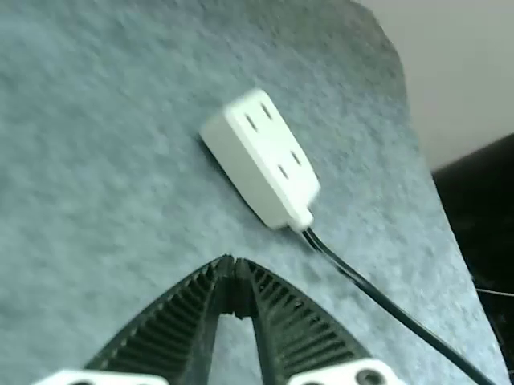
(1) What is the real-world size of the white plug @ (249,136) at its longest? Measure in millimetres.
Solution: 60
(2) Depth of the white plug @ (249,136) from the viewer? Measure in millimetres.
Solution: 142
